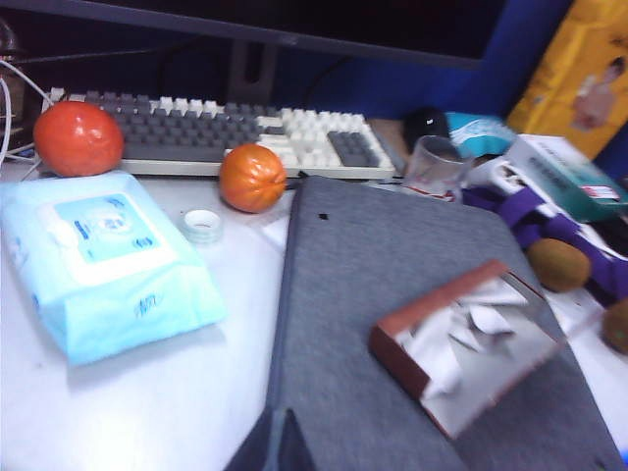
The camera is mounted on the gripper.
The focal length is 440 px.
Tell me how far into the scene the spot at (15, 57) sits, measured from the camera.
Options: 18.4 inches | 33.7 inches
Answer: 18.4 inches
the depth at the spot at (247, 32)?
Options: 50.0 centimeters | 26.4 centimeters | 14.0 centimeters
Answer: 50.0 centimeters
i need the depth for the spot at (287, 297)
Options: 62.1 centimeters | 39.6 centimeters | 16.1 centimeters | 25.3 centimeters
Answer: 39.6 centimeters
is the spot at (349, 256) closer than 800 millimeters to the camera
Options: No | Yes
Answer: Yes
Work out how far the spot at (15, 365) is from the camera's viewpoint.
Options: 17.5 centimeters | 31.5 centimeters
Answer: 31.5 centimeters
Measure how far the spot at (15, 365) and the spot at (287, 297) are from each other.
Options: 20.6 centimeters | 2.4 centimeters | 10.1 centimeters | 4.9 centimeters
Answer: 20.6 centimeters
